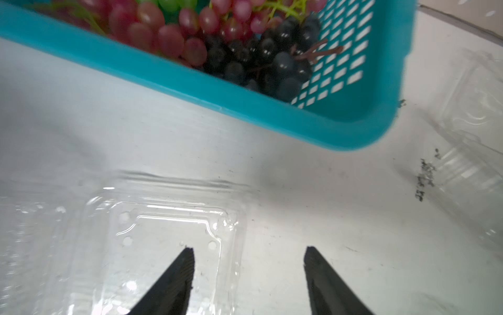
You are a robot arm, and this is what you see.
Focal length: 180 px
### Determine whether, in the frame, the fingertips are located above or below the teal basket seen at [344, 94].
below

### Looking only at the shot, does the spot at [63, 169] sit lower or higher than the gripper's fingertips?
higher

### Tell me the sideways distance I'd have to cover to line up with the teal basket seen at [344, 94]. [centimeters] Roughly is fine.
right: 6

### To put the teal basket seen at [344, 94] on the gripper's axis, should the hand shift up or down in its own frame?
up

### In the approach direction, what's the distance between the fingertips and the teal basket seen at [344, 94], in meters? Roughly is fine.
0.06

